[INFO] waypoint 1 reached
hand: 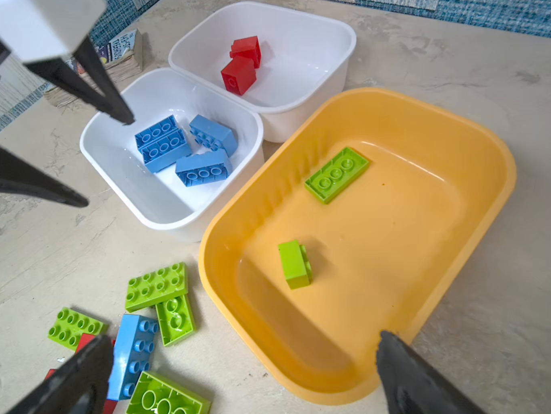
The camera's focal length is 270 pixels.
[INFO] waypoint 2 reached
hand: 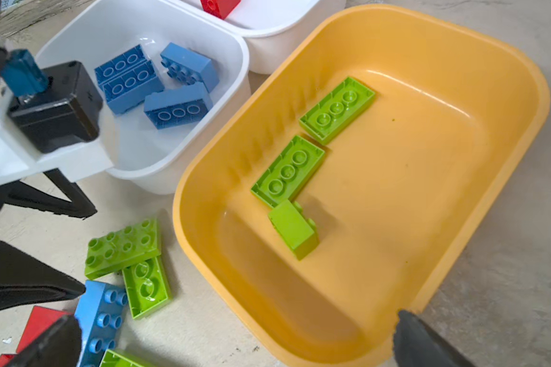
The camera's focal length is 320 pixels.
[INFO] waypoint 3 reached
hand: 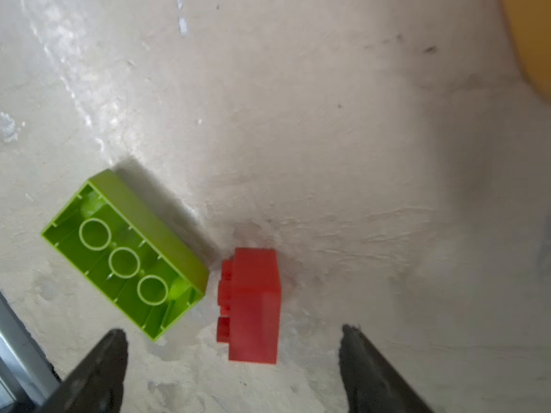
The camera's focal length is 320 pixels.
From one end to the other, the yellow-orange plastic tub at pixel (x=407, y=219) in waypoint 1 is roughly 24 cm.
